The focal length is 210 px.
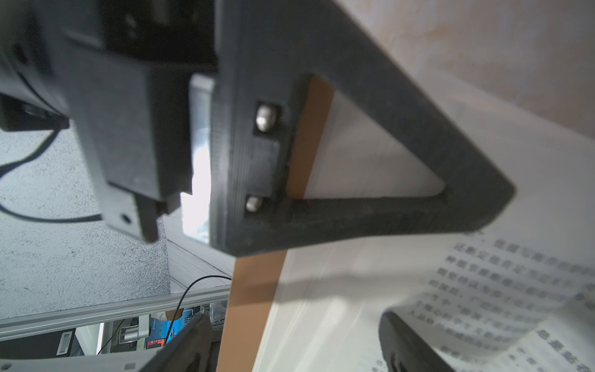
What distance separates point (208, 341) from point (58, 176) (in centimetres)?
52.0

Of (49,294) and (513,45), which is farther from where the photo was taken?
(49,294)

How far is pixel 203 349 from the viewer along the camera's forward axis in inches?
3.29

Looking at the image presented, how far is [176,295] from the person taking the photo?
1.786 ft

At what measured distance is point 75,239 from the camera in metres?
0.402

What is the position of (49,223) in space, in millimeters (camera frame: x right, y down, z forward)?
(-448, 49, 379)

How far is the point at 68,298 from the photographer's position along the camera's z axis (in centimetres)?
44.7

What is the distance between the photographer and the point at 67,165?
391 millimetres

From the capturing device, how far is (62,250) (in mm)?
404

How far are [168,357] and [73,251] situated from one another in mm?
531

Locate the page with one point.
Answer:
[354,289]

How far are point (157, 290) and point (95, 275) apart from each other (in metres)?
0.129

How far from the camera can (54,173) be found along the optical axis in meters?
0.390

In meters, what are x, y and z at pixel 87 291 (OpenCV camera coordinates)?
(-0.454, 0.197, 0.455)

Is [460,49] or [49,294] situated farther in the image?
[49,294]

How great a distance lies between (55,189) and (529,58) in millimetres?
650

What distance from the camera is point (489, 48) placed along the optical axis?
11.8cm
